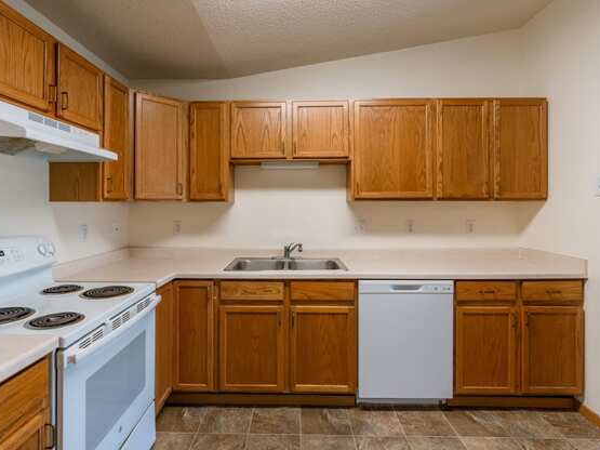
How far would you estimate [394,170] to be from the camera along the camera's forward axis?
2.64m

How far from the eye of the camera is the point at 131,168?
2346 mm

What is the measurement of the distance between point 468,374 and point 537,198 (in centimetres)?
140

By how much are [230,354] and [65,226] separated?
132cm

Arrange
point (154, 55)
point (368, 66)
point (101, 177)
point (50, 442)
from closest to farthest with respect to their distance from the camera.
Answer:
point (50, 442), point (101, 177), point (154, 55), point (368, 66)

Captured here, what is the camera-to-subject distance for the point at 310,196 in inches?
117

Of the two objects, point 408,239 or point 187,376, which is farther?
point 408,239

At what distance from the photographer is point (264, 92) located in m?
2.92

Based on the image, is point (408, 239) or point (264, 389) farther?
point (408, 239)

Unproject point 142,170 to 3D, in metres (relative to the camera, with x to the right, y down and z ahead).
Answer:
(-1.09, -0.38, 2.39)

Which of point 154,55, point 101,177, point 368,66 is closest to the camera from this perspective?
point 101,177

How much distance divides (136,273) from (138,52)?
153cm

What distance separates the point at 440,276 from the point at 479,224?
3.32 feet

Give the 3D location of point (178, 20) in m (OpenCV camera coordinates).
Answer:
(-0.71, -1.20, 2.03)

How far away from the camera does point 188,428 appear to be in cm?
207

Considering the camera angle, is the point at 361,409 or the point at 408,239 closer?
the point at 361,409

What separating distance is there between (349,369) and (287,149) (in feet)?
5.25

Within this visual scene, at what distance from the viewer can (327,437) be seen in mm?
2010

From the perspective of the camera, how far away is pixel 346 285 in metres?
2.27

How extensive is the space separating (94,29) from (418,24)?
216cm

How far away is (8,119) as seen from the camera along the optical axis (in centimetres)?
120

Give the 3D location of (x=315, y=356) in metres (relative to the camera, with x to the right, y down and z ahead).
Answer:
(0.10, 0.86, 2.29)

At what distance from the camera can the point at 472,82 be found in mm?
2943
